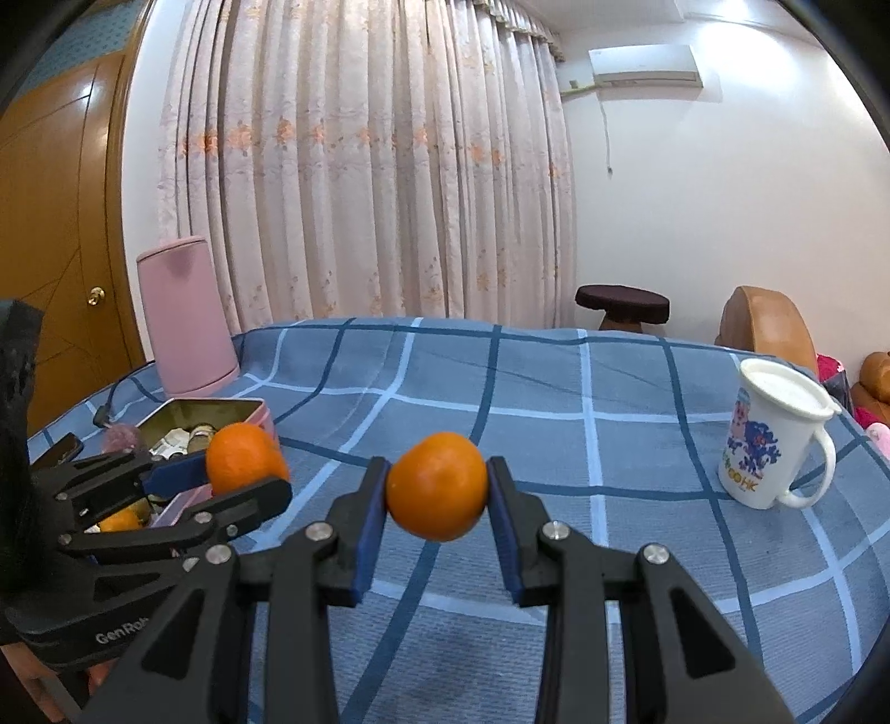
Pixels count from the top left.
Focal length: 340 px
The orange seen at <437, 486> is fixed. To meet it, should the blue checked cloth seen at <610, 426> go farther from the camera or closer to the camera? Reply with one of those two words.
Closer.
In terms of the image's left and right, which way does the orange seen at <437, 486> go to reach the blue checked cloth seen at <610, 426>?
Right.
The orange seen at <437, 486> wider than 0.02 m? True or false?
True.
